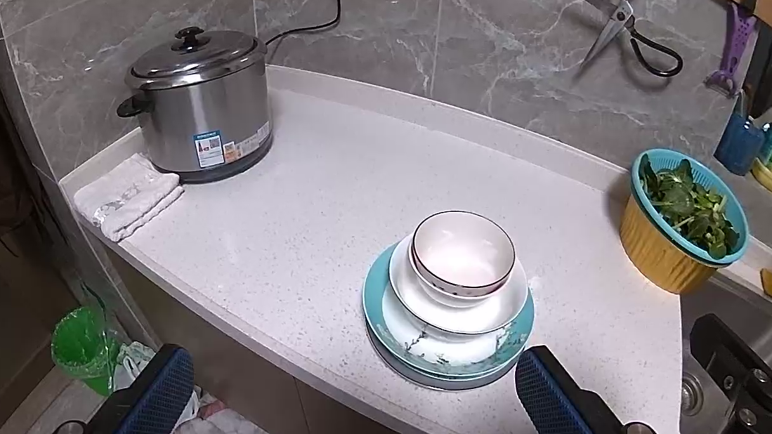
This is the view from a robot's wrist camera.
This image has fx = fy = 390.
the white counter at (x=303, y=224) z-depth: 60.5 centimeters
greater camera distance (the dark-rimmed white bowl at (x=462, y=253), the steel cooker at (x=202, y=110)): the steel cooker
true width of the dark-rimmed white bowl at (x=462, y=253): 12.0 centimeters
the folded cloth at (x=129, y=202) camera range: 59.9 centimeters
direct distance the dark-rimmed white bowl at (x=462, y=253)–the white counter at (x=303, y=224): 26.1 centimeters
